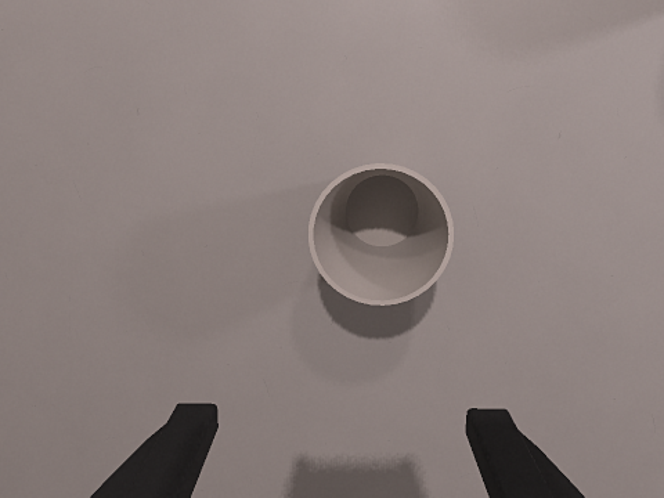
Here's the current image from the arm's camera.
lens-to-cup seen at (x=381, y=234) distance: 404 millimeters
camera distance difference the point at (x=188, y=260) vs the point at (x=522, y=25): 61 millimeters
the point at (x=197, y=277) depth value: 430 millimeters
